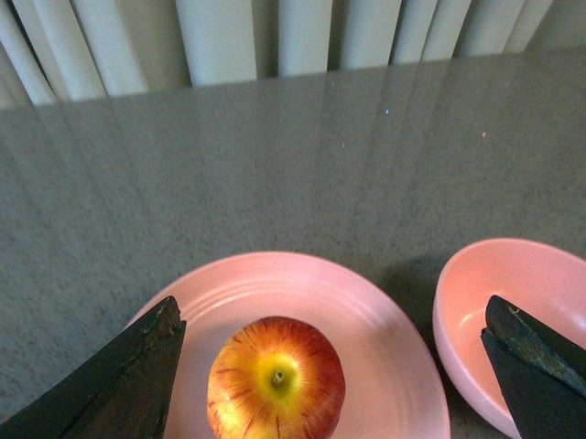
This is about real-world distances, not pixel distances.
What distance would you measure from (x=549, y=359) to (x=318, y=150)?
1.197 ft

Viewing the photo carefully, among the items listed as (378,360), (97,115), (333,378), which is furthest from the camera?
(97,115)

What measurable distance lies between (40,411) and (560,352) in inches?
3.93

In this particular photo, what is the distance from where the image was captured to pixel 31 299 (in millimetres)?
268

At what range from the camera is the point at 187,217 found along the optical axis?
1.100ft

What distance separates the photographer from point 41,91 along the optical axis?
0.445 m

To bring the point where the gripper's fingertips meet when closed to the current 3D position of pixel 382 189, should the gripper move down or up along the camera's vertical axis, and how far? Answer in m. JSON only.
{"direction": "up", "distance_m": 0.058}

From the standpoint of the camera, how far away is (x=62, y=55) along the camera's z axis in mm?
417

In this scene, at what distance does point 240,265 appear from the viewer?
26.7cm

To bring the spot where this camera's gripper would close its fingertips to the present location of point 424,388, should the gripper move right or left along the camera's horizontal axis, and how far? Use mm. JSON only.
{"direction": "right", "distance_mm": 68}

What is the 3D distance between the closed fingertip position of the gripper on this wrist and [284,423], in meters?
0.085

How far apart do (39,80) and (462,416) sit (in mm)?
547

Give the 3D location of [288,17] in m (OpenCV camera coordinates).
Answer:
(-0.005, -0.281, 0.492)

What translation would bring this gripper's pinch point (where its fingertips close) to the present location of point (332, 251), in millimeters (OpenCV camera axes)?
(25, 1, 213)

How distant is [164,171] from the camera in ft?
1.252

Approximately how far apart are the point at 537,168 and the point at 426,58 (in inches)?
11.56

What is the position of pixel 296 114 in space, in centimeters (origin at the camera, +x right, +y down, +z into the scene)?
(0.4, -14.4, 47.7)

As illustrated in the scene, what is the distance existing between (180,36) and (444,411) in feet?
1.679

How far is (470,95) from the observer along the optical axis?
0.539m

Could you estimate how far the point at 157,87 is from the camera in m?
0.505

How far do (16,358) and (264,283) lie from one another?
169 millimetres

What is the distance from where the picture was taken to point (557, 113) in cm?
51.3

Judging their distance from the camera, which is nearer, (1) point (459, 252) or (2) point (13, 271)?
(1) point (459, 252)

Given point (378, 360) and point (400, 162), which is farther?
point (400, 162)

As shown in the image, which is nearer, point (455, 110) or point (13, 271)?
point (13, 271)

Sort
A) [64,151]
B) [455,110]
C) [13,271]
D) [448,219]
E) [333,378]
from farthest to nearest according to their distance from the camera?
[455,110]
[64,151]
[448,219]
[13,271]
[333,378]

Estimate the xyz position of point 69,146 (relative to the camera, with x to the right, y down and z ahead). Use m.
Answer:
(-0.250, -0.087, 0.405)
